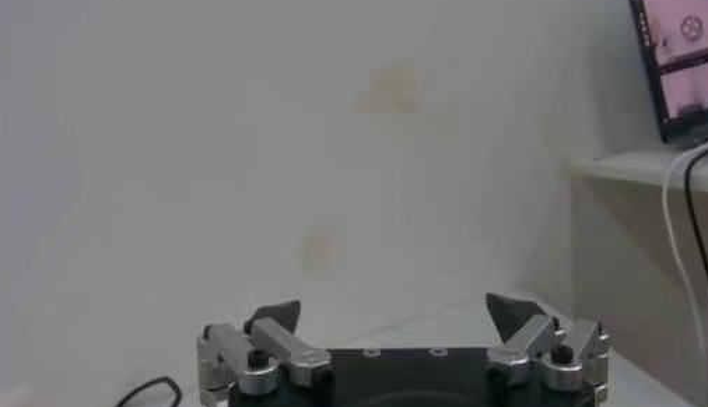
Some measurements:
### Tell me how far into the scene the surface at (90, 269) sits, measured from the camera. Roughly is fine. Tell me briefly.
61 cm or so.

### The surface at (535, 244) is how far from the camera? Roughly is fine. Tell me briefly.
Roughly 67 cm.

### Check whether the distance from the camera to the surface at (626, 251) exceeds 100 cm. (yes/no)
no

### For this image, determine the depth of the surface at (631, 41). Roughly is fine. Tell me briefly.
64 cm.

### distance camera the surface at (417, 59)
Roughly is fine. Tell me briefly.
Around 62 cm.

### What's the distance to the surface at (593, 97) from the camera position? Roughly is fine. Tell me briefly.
Roughly 65 cm.

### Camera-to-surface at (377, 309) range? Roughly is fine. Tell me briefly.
Roughly 65 cm.

